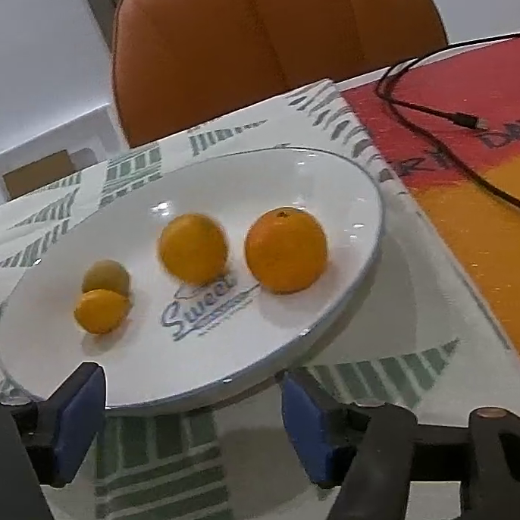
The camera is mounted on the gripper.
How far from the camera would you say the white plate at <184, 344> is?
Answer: 27.1 centimeters or so.
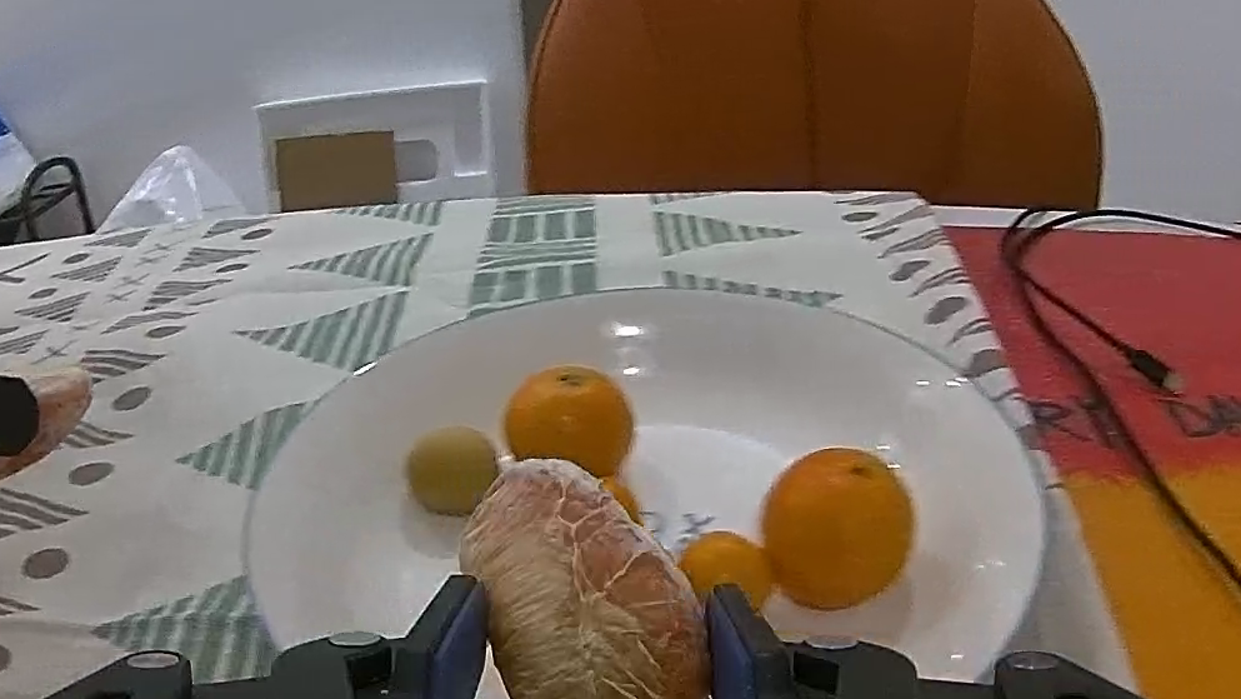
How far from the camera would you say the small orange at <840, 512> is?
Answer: 22.0 centimeters or so.
